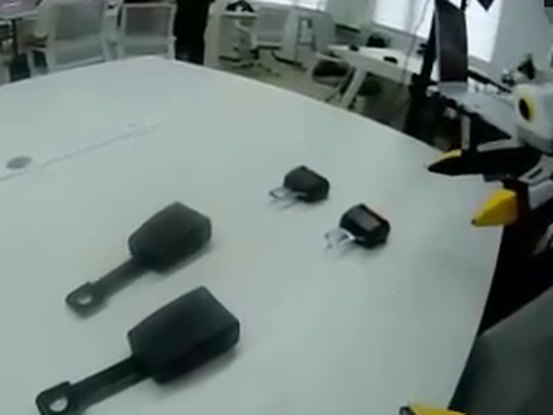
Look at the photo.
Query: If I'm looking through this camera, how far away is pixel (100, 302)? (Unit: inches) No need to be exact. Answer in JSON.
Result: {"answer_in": 11}
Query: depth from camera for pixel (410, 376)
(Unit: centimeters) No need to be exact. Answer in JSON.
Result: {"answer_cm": 29}
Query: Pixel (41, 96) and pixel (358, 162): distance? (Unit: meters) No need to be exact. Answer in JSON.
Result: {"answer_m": 0.71}
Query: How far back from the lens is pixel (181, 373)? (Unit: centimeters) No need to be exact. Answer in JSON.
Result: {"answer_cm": 25}
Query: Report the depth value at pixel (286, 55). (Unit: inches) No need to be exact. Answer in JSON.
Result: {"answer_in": 175}
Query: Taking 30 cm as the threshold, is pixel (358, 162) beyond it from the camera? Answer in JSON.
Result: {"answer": true}
